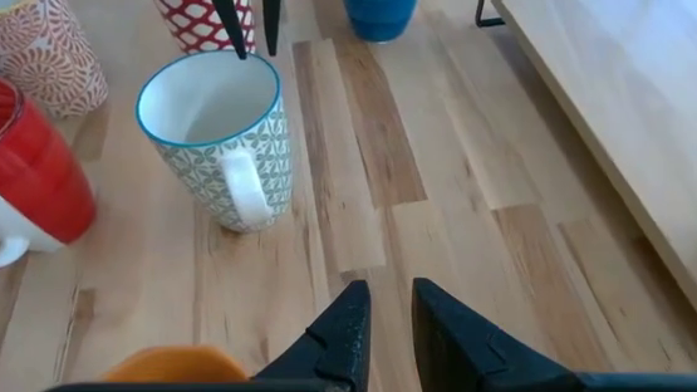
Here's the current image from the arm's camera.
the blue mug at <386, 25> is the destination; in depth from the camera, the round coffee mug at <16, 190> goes farther
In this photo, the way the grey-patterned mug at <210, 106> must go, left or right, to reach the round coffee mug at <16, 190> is left.
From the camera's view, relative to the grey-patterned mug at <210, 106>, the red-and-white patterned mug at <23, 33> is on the left.
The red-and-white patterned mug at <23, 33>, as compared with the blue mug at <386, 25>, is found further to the left in the image.
